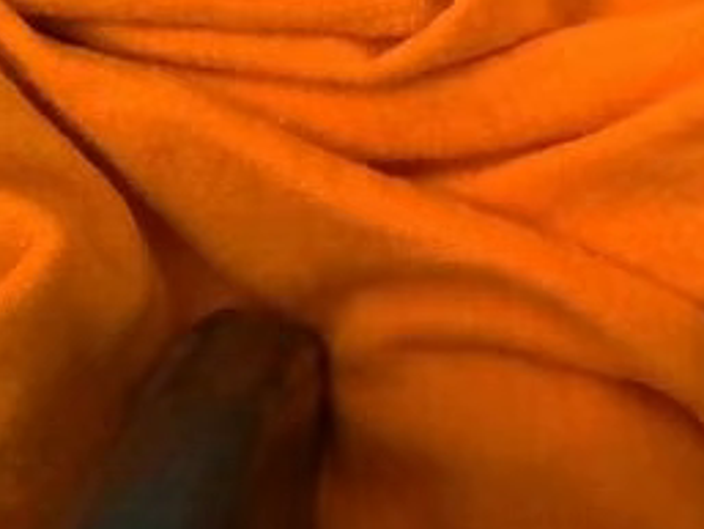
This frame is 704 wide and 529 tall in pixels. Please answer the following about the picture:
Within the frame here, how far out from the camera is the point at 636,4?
3.47 inches

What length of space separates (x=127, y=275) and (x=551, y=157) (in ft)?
0.114

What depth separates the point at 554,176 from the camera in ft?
0.286

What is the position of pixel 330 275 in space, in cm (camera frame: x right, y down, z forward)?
(-0.2, 0.1, 9.0)

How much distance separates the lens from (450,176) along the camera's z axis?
0.089 meters

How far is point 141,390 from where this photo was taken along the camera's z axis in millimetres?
84

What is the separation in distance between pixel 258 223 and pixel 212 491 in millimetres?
26

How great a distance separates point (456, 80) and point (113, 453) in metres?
0.038

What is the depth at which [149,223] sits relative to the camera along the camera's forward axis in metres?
0.092

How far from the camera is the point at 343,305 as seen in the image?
0.091 m

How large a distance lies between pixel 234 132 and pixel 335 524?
0.116 ft

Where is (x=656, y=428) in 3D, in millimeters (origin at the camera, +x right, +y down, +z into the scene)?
(26, 14, 94)

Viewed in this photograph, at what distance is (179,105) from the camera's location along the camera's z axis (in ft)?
0.281

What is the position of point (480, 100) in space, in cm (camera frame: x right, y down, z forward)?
(1.0, -1.3, 8.7)

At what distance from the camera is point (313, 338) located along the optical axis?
9.1 cm

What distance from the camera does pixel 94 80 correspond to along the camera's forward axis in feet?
0.281

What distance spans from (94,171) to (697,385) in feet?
0.169
